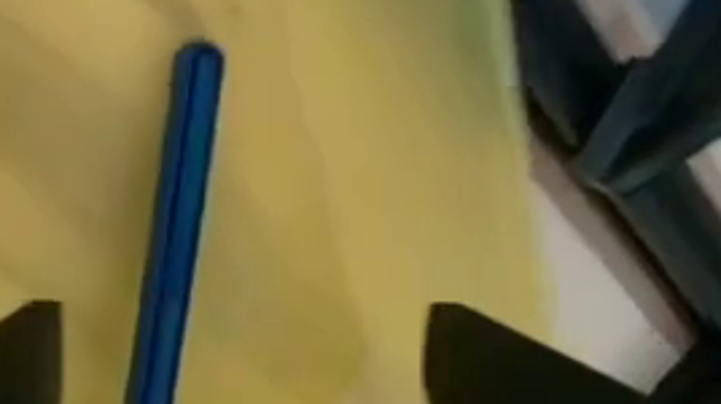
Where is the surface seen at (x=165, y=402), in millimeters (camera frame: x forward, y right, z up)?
(209, -47, -49)

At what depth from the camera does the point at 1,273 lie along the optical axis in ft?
0.603

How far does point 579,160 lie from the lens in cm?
22.7

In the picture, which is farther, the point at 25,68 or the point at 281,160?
the point at 281,160

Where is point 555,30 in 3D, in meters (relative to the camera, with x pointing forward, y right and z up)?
(0.216, 0.043, 0.040)

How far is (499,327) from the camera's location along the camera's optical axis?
10.3cm

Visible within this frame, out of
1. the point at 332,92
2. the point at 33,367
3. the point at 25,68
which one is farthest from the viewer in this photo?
the point at 332,92

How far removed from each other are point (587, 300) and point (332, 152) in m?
0.107

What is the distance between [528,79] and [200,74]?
0.079m

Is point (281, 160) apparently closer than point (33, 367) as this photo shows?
No

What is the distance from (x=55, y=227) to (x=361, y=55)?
82 mm

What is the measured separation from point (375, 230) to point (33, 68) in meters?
0.095

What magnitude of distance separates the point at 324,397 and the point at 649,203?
0.328 ft

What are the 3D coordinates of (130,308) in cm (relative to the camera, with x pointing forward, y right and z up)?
(20.4, -5.5, -2.5)

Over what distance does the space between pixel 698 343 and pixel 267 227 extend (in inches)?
6.38

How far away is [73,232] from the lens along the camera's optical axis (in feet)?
0.625

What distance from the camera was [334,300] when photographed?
232mm

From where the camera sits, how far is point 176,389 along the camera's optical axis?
21.8 cm

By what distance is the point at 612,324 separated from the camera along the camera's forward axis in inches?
11.51

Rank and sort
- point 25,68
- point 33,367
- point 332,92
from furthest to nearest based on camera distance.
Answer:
point 332,92 > point 25,68 > point 33,367

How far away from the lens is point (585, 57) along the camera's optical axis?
0.730 feet

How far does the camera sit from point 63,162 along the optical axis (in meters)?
0.185
